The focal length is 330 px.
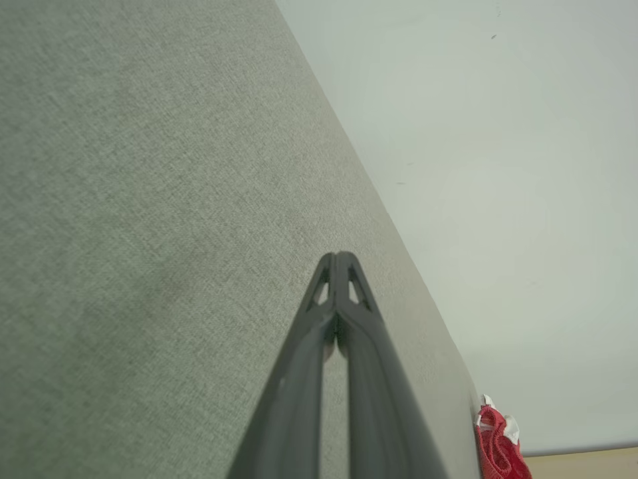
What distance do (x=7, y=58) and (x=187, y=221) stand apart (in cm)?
7.9

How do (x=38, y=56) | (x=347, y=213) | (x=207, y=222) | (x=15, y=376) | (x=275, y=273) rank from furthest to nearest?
(x=347, y=213) > (x=275, y=273) > (x=207, y=222) > (x=38, y=56) > (x=15, y=376)

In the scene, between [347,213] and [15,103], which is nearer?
[15,103]

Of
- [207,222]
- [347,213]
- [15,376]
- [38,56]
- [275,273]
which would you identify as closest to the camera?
[15,376]

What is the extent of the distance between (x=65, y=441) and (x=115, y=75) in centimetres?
13.6

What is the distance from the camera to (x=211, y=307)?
0.144m

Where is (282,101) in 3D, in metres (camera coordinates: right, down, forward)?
(-0.029, -0.109, 0.259)

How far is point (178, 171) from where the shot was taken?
0.487 ft

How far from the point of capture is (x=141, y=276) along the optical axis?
0.122 metres

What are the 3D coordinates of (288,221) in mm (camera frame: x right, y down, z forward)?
(-20, -11, 210)

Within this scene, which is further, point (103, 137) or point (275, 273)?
point (275, 273)

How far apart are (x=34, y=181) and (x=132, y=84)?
0.062m

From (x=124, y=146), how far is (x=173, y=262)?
50mm

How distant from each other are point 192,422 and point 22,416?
0.056m

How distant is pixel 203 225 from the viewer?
5.98 inches

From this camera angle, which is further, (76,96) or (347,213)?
(347,213)

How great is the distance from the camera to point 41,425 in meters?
0.090

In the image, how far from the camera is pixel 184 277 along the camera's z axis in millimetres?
137

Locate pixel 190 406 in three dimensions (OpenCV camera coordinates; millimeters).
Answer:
(-52, 67, 126)

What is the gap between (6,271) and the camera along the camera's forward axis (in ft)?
0.300

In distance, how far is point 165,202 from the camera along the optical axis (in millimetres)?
138

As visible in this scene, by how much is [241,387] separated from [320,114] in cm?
26.9

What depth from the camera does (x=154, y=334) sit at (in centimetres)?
12.1
